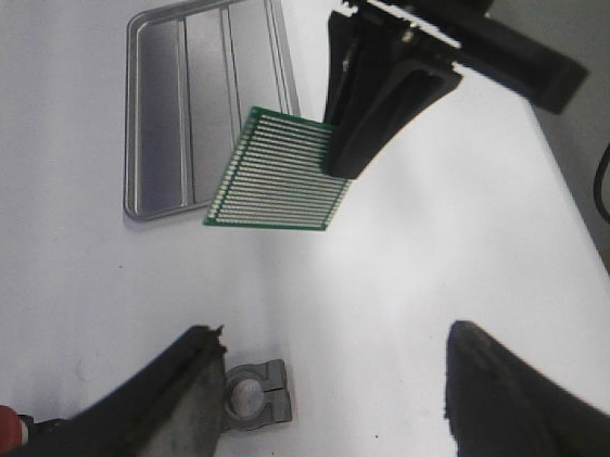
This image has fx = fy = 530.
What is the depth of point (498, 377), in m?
0.092
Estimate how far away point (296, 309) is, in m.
0.371
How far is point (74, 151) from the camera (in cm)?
47.4
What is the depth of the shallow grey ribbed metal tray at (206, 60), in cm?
48.3
